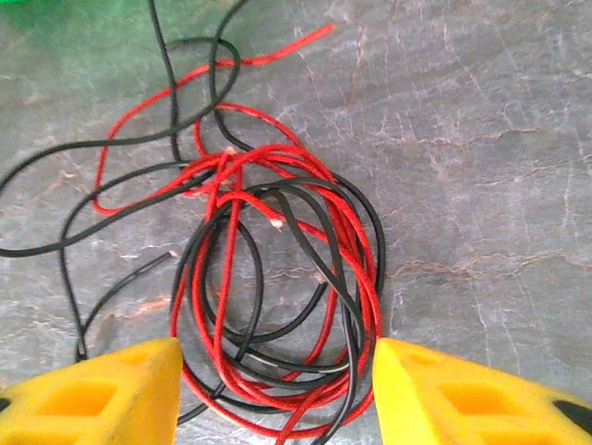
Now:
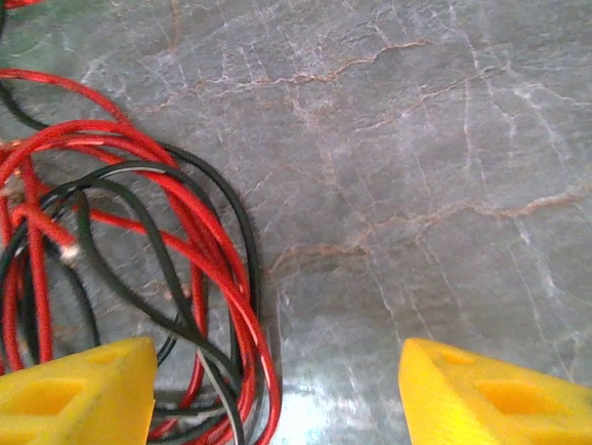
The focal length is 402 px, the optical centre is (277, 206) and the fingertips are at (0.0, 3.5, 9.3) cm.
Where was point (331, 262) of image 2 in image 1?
[441, 278]
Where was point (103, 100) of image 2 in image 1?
[291, 134]
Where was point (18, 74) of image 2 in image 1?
[238, 108]
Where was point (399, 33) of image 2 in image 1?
[521, 121]
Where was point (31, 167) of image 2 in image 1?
[241, 169]
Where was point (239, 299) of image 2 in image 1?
[369, 289]
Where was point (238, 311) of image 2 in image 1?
[367, 297]
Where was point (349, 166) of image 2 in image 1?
[467, 210]
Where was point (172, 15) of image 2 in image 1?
[351, 84]
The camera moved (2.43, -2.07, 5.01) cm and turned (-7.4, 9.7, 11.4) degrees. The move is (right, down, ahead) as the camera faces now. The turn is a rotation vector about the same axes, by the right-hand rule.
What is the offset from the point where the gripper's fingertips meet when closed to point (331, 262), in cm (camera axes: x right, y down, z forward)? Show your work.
Match in image 1: (441, 278)
Lens distortion: small
With the camera's turn undone = (441, 278) rotated by (7.4, -9.7, -11.4) degrees = (370, 198)
Shift in y = 198 - 262 = -64 px
Pixels from centre = 198 - 206 = -8 px
Depth = (focal length × move down - pixels from centre × move ahead) / shift = (402 × (-2.07) - (-8) × 5.01) / (-64) = (-832.14 - (-40.08)) / (-64) = -792.06 / (-64) = 12.4 cm
Right of the camera = (x - centre x) × depth / focal length = (331 - 277) × 12.4 / 402 = 1.7 cm
Down from the camera = (y - centre y) × depth / focal length = (262 - 206) × 12.4 / 402 = 1.7 cm
Offset = (right, down, depth) - fingertips = (1.7, 1.7, 12.4) - (0.0, 3.5, 9.3) = (1.7, -1.8, 3.1) cm
Would closing now pinch that exact spot? no
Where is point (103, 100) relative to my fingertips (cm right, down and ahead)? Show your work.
Match in image 1: (291, 134)
Lens distortion: small
With the camera's turn undone = (291, 134) rotated by (7.4, -9.7, -11.4) degrees = (202, 83)
Shift in x = 202 - 103 = 99 px
Pixels from centre = 202 - 277 = -75 px
Depth = (focal length × move right - pixels from centre × move ahead) / shift = (402 × 2.43 - (-75) × 5.01) / 99 = (976.86 - (-375.75)) / 99 = 1352.61 / 99 = 13.7 cm
Right of the camera = (x - centre x) × depth / focal length = (103 - 277) × 13.7 / 402 = -5.9 cm
Down from the camera = (y - centre y) × depth / focal length = (100 - 206) × 13.7 / 402 = -3.6 cm
Offset = (right, down, depth) - fingertips = (-5.9, -3.6, 13.7) - (0.0, 3.5, 9.3) = (-5.9, -7.1, 4.4) cm
Would closing now pinch that exact spot? no
